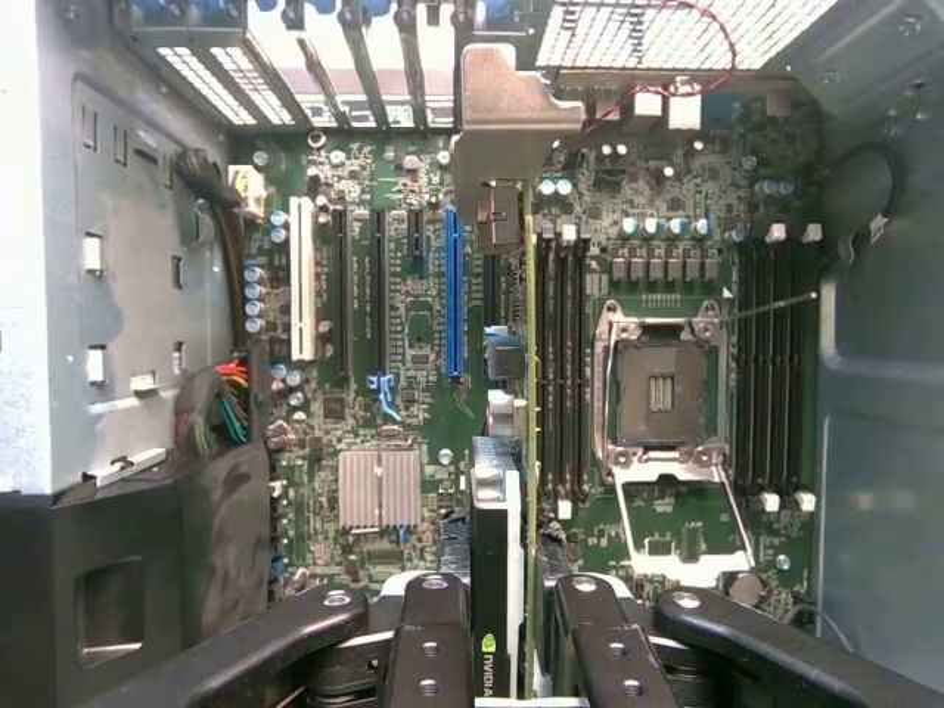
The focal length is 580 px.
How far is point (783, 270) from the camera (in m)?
0.322
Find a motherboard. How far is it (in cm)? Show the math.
Pixel: (670, 235)
Opposite edges: (274, 364), (812, 357)
Size in pixels = sqrt((812 - 274)^2 + (364 - 357)^2) = 538 px
Actual size ≈ 30.2 cm
Distance from the camera = focal length * actual size / size in pixels = 580 * 30.2 / 538 = 32.6 cm
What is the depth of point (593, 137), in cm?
31.7
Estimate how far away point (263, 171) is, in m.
0.316
